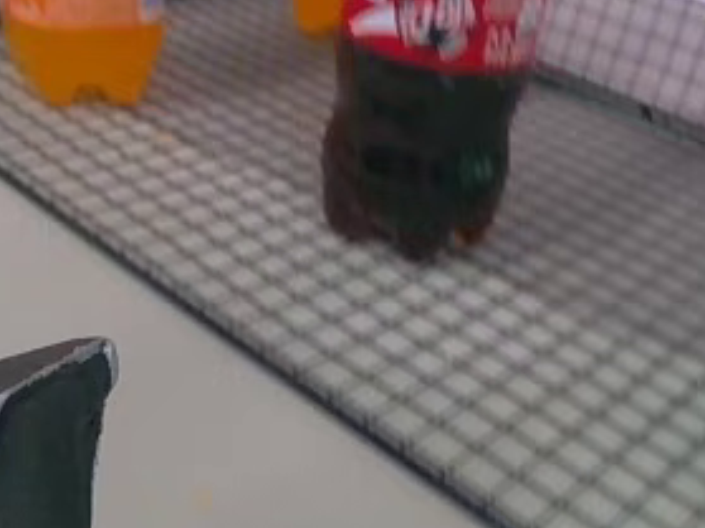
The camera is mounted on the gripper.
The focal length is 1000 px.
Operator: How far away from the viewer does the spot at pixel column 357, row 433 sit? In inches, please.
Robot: Roughly 9.9 in from the viewpoint.
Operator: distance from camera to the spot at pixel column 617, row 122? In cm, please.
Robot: Close to 45.9 cm.
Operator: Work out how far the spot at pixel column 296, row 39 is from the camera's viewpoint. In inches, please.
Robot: The depth is 19.3 in.
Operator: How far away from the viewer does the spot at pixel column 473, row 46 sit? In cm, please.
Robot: That's 28.7 cm.
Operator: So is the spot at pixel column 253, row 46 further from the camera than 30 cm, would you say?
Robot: Yes.
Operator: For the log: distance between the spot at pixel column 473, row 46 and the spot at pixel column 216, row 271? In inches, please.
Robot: It comes to 4.0 in.
